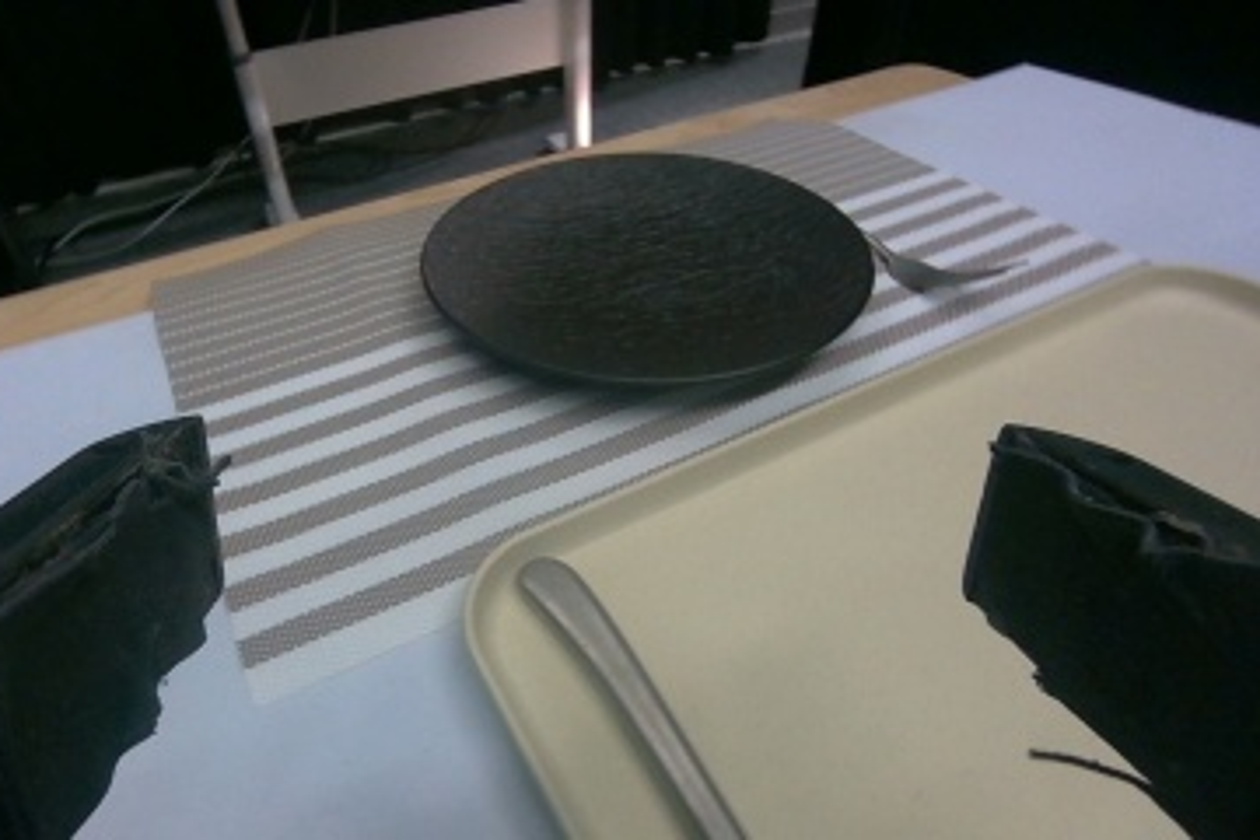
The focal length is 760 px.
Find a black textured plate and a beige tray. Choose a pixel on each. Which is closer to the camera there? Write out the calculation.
Black textured plate: at (631, 271), depth ≈ 37.4 cm
Beige tray: at (771, 568), depth ≈ 24.5 cm
Compare the depths: 24.5 < 37.4
Answer: beige tray
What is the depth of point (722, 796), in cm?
19.0
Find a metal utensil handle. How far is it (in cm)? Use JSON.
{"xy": [554, 586], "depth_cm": 23.9}
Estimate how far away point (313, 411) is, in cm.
31.9
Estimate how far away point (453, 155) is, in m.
2.070
